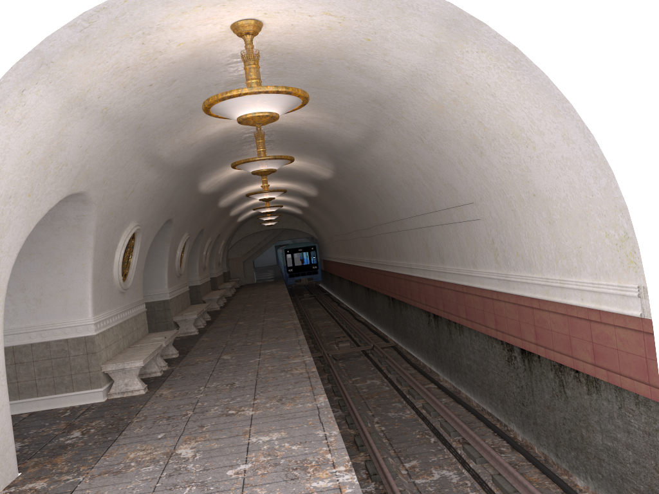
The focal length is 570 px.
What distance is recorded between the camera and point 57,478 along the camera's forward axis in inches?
210

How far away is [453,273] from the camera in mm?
9275

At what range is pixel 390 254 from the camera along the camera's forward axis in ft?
46.4

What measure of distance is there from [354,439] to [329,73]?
5.04 meters

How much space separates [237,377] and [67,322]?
8.50 ft

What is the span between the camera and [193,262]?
20177mm

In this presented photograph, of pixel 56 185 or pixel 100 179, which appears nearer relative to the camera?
pixel 56 185

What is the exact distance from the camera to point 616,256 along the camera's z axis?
4815 millimetres

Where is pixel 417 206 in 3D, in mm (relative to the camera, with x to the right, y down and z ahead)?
(1567, -718, 10183)

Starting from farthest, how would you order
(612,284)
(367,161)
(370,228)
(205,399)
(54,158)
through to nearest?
(370,228)
(367,161)
(205,399)
(54,158)
(612,284)

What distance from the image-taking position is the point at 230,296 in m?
26.3

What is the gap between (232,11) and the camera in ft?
16.4

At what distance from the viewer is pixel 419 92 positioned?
633 cm

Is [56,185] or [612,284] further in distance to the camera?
[56,185]

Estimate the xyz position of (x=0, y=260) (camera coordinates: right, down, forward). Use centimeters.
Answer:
(-311, 13, 540)

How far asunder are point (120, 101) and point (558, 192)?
14.7 feet

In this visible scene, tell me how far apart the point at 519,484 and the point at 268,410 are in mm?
2880

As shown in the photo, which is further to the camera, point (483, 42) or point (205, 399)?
point (205, 399)

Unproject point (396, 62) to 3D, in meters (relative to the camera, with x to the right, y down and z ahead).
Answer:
(0.69, -1.89, 5.85)

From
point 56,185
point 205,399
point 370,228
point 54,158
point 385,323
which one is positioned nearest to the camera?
point 54,158

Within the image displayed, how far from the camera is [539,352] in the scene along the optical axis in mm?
6570

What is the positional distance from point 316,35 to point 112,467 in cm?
465

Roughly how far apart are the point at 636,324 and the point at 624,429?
1176 millimetres
